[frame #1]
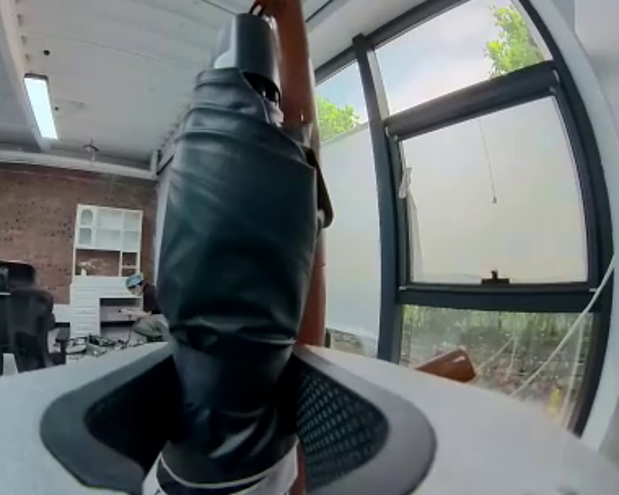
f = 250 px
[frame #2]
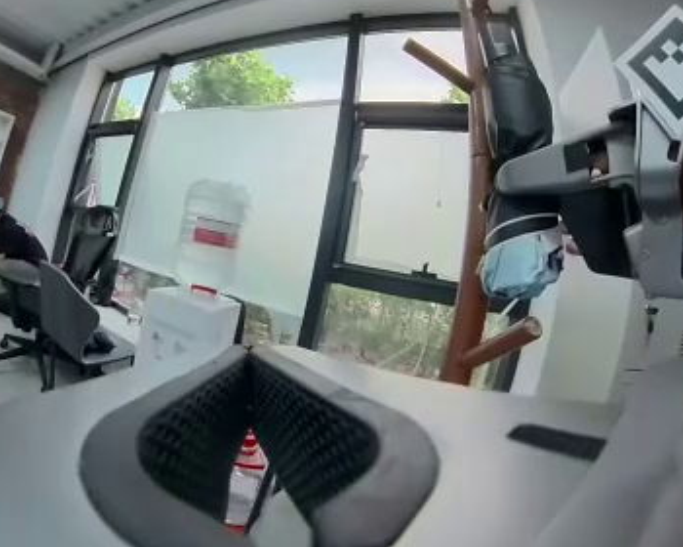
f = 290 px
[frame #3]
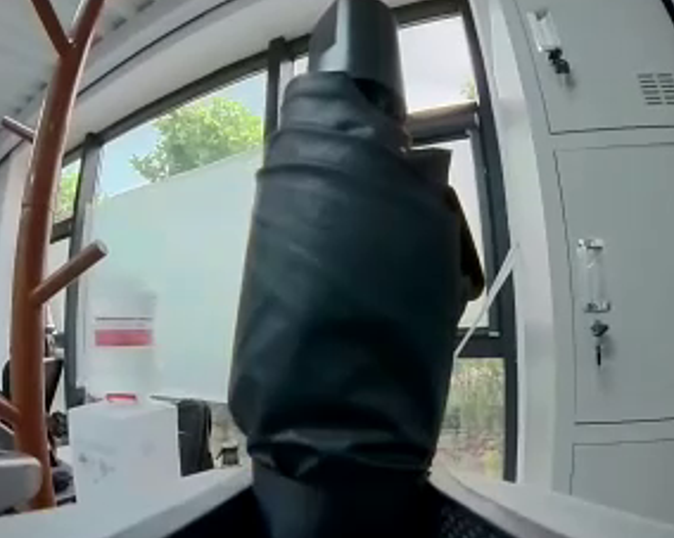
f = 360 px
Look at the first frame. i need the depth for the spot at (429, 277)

about 1.170 meters

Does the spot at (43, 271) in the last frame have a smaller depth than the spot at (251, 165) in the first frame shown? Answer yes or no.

no

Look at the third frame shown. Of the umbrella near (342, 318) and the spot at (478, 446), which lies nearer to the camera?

the umbrella near (342, 318)

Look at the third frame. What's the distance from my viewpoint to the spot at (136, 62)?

about 1.764 meters

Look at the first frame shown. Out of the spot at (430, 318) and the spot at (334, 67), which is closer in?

the spot at (430, 318)

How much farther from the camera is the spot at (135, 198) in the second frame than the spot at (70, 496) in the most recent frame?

0.664 meters

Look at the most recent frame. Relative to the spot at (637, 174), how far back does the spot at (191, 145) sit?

about 1.474 meters

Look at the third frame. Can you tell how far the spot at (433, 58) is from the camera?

about 1.416 meters

